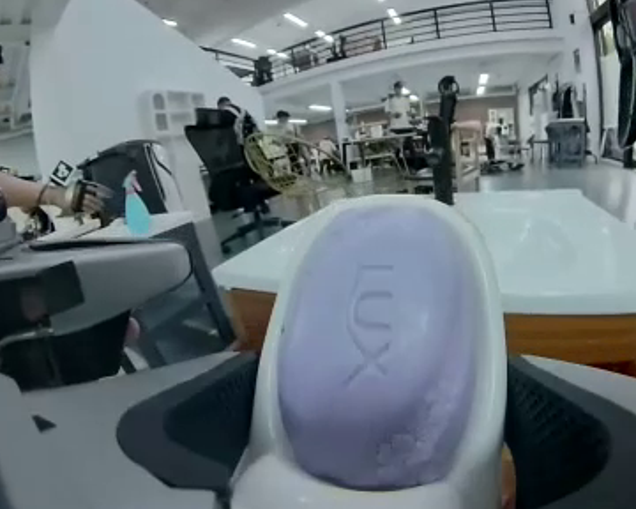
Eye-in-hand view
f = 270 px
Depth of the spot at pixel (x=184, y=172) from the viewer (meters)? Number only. 3.63
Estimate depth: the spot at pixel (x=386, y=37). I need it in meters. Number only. 4.63
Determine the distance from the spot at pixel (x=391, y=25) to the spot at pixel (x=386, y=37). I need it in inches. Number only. 14
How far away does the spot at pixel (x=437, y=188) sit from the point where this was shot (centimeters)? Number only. 49
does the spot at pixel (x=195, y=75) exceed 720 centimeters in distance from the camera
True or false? false
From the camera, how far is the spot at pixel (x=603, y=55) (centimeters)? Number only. 200
